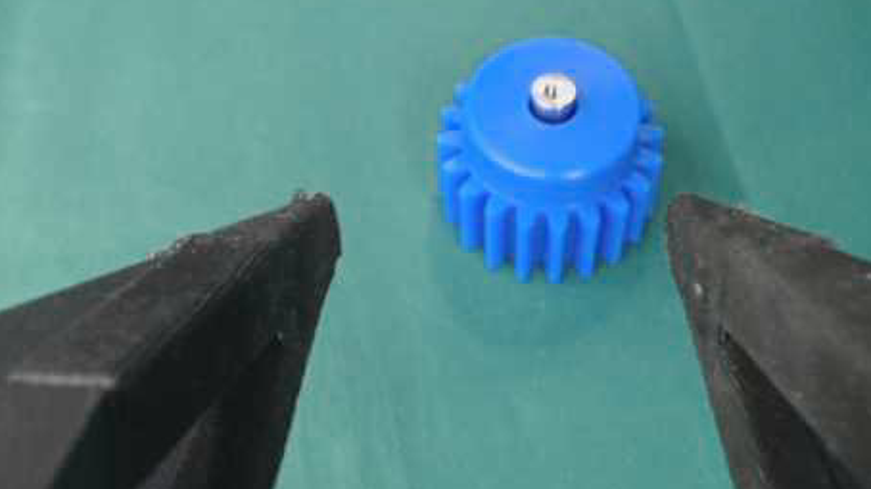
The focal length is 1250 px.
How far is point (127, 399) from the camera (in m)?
0.091
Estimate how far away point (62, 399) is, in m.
0.086
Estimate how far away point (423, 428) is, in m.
0.334
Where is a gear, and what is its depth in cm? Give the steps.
Pixel: (551, 160)
Opposite edges: (548, 39), (548, 280)
Size in pixels = 280 − 39 = 241 px
Actual size ≈ 6.9 cm
Distance from the camera = focal length × actual size / size in pixels = 1250 × 6.9 / 241 = 35.8 cm
